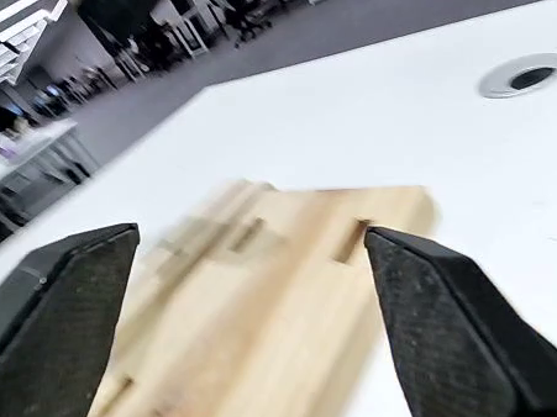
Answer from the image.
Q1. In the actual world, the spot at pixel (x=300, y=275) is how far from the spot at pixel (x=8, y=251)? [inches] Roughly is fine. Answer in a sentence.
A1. In the real scene, the spot at pixel (x=300, y=275) and the spot at pixel (x=8, y=251) are separated by 25in, point to point.

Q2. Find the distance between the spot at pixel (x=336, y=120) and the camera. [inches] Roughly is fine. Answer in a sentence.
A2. From where the picture was taken, the spot at pixel (x=336, y=120) is about 16in away.

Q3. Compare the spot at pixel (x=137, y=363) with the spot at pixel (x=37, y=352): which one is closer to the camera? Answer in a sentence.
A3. Of the two, the spot at pixel (x=137, y=363) and the spot at pixel (x=37, y=352), the one nearest the camera is the spot at pixel (x=37, y=352).

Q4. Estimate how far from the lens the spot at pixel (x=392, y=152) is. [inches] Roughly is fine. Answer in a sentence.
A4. The distance between the camera and the spot at pixel (x=392, y=152) comes out to 12in.

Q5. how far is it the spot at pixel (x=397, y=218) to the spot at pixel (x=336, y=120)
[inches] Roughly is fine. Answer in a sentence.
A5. Measured in 3D, the distance from the spot at pixel (x=397, y=218) to the spot at pixel (x=336, y=120) is 8in.

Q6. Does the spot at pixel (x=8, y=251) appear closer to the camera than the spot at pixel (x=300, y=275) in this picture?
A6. No

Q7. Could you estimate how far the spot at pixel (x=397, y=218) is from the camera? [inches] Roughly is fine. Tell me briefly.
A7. The spot at pixel (x=397, y=218) is at a depth of 9in.

